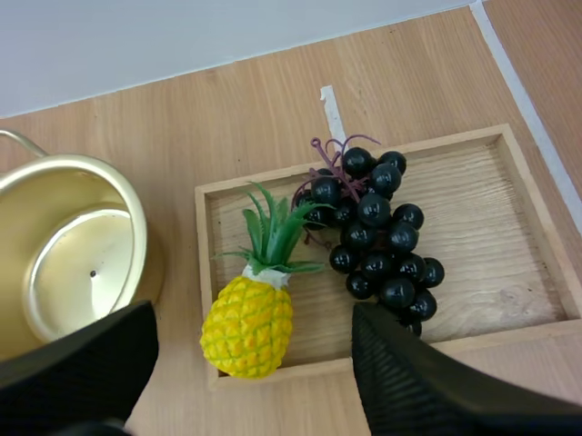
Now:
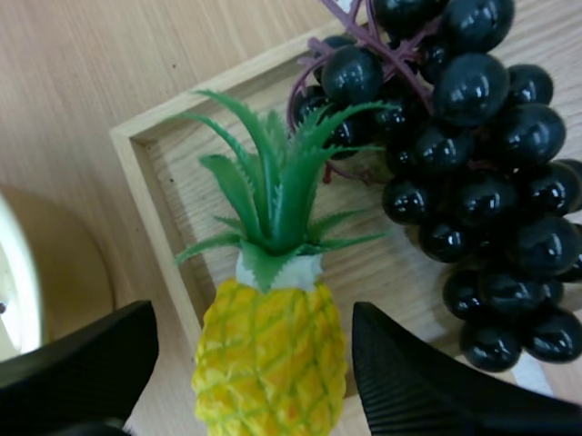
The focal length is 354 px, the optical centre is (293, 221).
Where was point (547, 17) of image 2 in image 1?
[447, 184]
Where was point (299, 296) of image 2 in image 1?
[271, 289]
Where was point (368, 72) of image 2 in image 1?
[333, 190]
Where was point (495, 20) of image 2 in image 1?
[390, 182]
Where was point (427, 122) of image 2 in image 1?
[357, 220]
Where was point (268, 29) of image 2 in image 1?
[297, 154]
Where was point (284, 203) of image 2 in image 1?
[276, 241]
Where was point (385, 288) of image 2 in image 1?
[325, 313]
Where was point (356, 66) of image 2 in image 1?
[328, 186]
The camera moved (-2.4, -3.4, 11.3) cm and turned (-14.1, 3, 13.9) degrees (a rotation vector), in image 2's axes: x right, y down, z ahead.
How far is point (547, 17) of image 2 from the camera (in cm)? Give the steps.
Same point in image 1: (447, 184)
Lens distortion: small
With the camera's turn undone = (447, 184) rotated by (14.1, -3, -13.9) degrees = (411, 58)
Parallax in x = 411 - 547 = -136 px
Pixels from centre = 411 - 293 = 118 px
Depth = (focal length * move right - pixels from centre * move ahead) / parallax = (354 * (-2.4) - 118 * 11.3) / (-136) = (-849.6 - 1333.4) / (-136) = -2183 / (-136) = 16.1 cm
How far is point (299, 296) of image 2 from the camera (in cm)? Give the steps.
Same point in image 1: (271, 289)
Lens distortion: small
With the camera's turn undone = (271, 289) rotated by (14.1, -3, -13.9) degrees = (259, 207)
Parallax in y = 207 - 296 = -89 px
Pixels from centre = 207 - 221 = -14 px
Depth = (focal length * move down - pixels from centre * move ahead) / parallax = (354 * (-3.4) - (-14) * 11.3) / (-89) = (-1203.6 - (-158.2)) / (-89) = -1045.4 / (-89) = 11.7 cm
